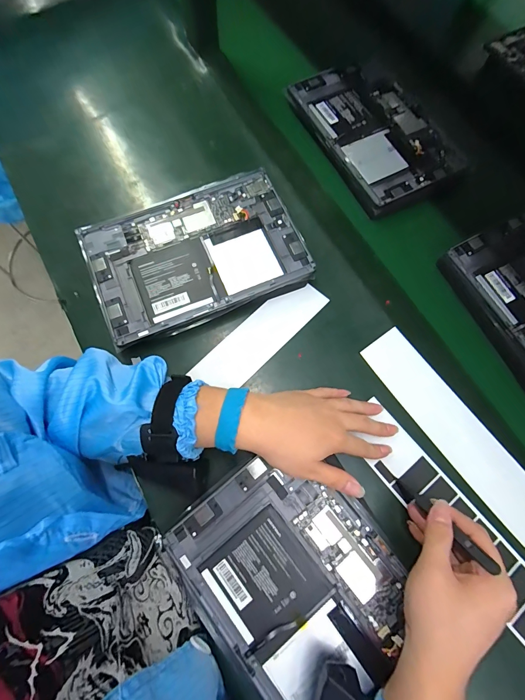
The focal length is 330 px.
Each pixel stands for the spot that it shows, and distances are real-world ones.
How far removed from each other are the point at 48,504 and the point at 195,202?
37.2 centimetres

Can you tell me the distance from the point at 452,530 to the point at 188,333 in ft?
1.07

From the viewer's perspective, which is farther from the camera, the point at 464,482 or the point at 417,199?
the point at 417,199

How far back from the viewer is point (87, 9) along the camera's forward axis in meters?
0.62

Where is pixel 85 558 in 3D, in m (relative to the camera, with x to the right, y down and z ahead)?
(-0.120, 0.141, 0.223)

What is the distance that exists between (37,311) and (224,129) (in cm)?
104.9

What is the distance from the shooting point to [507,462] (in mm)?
364

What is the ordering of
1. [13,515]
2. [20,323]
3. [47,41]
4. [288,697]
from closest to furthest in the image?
1. [13,515]
2. [288,697]
3. [47,41]
4. [20,323]

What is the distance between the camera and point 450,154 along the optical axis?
47.5 cm

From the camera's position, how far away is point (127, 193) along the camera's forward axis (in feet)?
1.55

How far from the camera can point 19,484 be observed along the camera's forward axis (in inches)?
8.96

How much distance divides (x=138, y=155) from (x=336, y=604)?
0.62m

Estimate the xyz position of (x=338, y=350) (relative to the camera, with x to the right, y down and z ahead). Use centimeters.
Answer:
(9.3, 0.1, 40.3)

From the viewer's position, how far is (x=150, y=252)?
1.364 feet

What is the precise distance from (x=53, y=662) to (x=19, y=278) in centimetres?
141.1

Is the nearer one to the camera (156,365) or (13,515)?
(13,515)

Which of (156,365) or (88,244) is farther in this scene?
(88,244)

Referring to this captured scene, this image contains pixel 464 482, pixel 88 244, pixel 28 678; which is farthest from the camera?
pixel 88 244

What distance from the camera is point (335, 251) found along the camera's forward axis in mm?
457

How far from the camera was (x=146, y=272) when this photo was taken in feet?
1.33

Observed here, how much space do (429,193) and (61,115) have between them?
578mm

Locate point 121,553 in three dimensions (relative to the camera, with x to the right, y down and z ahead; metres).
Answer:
(-0.109, 0.158, 0.255)

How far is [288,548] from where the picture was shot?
319 mm
